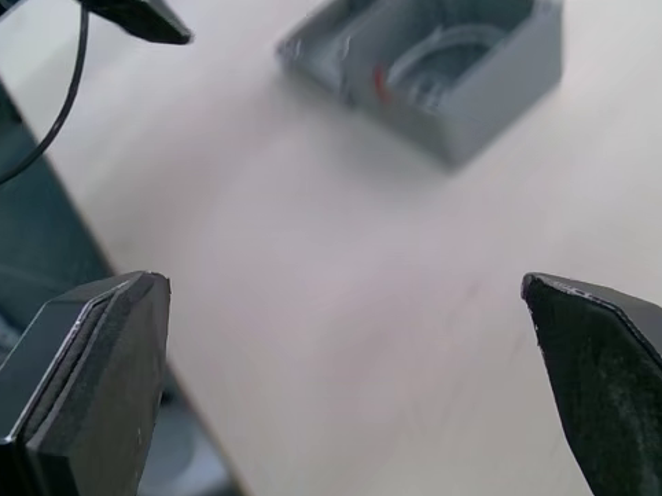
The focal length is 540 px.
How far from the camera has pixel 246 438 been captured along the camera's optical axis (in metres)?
0.22

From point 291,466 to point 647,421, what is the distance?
0.532 ft

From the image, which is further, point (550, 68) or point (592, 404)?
point (550, 68)

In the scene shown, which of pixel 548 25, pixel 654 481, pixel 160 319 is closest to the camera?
pixel 654 481

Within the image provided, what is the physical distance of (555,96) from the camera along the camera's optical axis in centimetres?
24.9

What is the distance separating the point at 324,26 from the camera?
1.078 feet

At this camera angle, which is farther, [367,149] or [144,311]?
[367,149]

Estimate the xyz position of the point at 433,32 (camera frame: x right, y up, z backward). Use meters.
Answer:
(0.054, 0.114, -0.288)

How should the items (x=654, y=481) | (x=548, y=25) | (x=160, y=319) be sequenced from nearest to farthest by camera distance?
1. (x=654, y=481)
2. (x=160, y=319)
3. (x=548, y=25)

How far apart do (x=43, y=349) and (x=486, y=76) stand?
0.682ft

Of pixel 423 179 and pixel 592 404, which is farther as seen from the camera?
pixel 423 179

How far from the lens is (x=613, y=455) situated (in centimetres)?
7.6

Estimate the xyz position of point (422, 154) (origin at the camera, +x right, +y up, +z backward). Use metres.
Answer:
(0.044, 0.045, -0.265)

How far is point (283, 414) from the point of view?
0.722ft

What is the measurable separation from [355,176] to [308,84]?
0.288 feet

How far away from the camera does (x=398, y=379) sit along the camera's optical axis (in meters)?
0.21

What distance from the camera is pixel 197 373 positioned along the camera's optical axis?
0.815 feet

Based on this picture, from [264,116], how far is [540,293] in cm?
26.0

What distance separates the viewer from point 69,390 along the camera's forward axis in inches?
2.39

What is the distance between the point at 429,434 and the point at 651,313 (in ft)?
0.42

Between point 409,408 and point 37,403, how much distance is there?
6.26 inches

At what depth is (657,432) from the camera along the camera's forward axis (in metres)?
0.07

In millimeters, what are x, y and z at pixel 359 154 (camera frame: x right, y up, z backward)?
(14, 48, -281)
